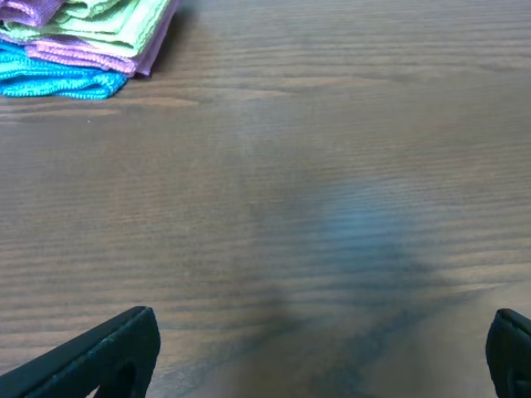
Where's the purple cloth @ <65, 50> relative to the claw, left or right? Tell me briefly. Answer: Looks like left.
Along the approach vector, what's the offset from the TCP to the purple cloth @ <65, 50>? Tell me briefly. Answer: Approximately 208mm.
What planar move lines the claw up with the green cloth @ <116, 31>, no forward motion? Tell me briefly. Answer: Just 146mm left and 69mm up.
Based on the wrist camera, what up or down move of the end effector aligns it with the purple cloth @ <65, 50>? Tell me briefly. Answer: Roughly 56mm up.
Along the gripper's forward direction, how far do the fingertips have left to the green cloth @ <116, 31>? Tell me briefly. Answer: The green cloth @ <116, 31>: 212mm.
